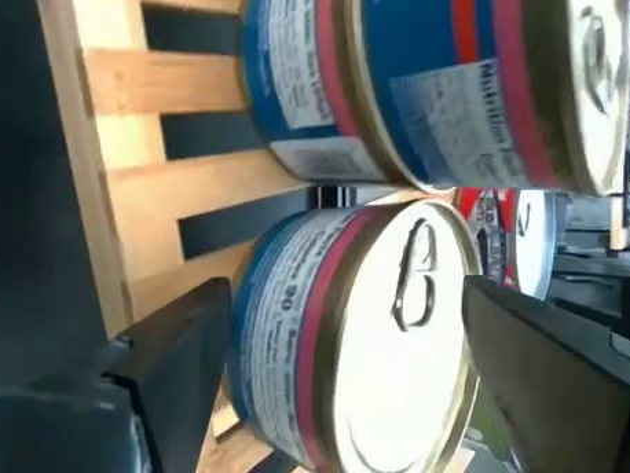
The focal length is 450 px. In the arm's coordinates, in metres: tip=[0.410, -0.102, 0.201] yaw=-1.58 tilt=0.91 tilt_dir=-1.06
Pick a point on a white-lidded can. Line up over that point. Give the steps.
White-lidded can: at (374, 343)
Spot straight below the gripper: (339, 302)
Error right in the picture: about 0.008 m
Error up in the picture: about -0.011 m
Picture right, in the arm's axes = (cos(yaw), sin(yaw)) = (cos(-1.58), sin(-1.58)) = (-0.009, -1.000)
Picture up, in the arm's axes = (-sin(yaw), cos(yaw)) = (1.000, -0.009)
Move = error right * picture right + error up * picture up = 0.008 * (-0.009, -1.000) + (-0.011) * (1.000, -0.009) = (-0.011, -0.008) m
Target = tip + move = (0.410, -0.102) + (-0.011, -0.008) = (0.399, -0.110) m
Distance to move = sqrt((-0.011)^2 + (-0.008)^2) = 0.014 m
Lined up before moving (within 0.02 m)? 0.014 < 0.02, so yes
